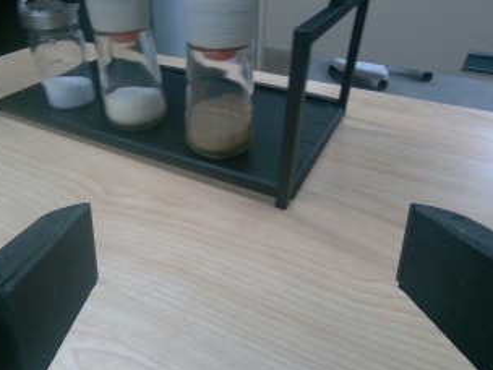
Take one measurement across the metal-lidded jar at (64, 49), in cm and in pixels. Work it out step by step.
Actual size ≈ 6.2 cm
Endpoints: (32, 57), (86, 45)
Size in pixels = √((86 − 32)² + (57 − 45)²) = 55 px
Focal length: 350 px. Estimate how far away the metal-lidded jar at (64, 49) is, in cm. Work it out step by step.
Distance from the camera = focal length × actual size / size in pixels = 350 × 6.2 / 55 = 39.5 cm
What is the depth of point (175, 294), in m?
0.221
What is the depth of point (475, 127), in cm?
38.8
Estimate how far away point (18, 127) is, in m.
0.421
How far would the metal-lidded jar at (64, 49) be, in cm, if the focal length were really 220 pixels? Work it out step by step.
Distance from the camera = focal length × actual size / size in pixels = 220 × 6.2 / 55 = 24.8 cm
